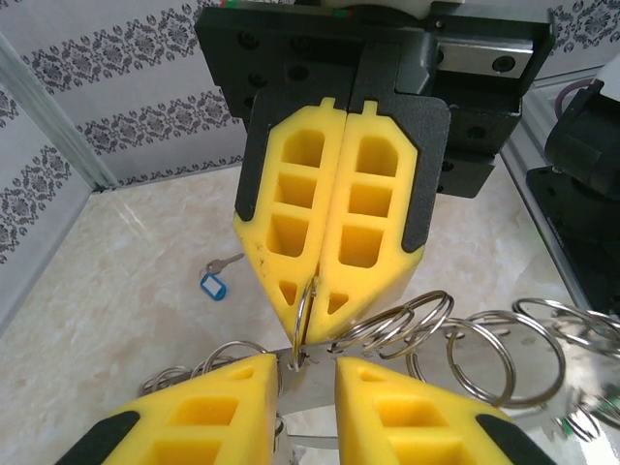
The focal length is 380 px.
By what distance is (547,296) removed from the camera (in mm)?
362

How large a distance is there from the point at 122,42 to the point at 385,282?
0.667m

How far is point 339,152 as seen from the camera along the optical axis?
10.0cm

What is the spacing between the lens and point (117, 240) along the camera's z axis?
60.9 cm

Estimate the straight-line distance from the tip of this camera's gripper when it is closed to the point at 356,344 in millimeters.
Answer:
23

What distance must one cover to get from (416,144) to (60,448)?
472 mm

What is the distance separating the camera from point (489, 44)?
109mm

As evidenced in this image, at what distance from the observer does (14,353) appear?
1.640 feet

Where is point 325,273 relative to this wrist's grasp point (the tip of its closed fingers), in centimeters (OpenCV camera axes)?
(0.5, -2.4, 0.5)

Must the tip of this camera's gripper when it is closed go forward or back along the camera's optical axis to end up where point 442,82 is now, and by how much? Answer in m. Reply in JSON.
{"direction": "forward", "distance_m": 0.031}

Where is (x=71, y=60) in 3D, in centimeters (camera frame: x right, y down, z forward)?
(-38.4, -29.0, 62.3)

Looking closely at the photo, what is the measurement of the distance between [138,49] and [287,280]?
2.119ft

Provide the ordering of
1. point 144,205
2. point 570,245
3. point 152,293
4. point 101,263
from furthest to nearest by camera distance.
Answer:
point 144,205, point 101,263, point 152,293, point 570,245

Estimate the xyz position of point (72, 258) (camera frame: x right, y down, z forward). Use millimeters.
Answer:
(-374, 36, 611)

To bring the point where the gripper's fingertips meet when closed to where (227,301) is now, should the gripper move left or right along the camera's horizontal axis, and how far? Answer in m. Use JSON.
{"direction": "left", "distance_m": 0.094}

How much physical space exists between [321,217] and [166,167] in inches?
29.23

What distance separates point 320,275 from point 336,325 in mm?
13

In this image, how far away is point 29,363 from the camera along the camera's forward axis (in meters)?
0.480

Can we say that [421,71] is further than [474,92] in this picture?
No

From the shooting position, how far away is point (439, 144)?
0.318ft

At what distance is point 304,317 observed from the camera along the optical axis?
100mm

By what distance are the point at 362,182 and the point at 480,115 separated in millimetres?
55

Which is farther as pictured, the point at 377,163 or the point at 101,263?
the point at 101,263

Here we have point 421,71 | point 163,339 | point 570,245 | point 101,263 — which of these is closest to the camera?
point 421,71

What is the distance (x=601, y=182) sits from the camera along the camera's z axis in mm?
307

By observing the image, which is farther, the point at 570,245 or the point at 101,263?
the point at 101,263

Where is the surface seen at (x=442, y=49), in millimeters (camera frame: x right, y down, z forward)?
(41, -55, 112)
